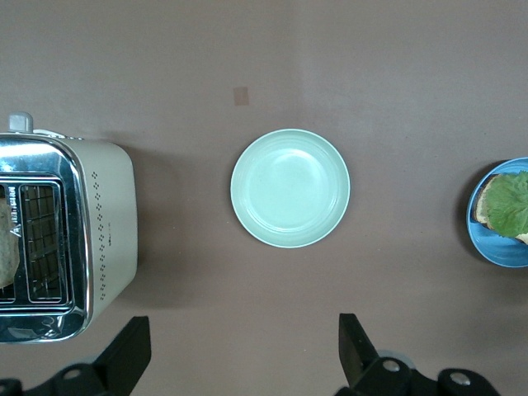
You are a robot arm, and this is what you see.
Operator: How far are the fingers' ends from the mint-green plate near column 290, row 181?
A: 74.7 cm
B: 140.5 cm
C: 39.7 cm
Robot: C
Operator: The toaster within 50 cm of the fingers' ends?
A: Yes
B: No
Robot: A
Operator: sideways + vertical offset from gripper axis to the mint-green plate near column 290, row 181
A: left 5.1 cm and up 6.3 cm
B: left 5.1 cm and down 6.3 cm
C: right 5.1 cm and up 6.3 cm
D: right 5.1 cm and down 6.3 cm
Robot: C
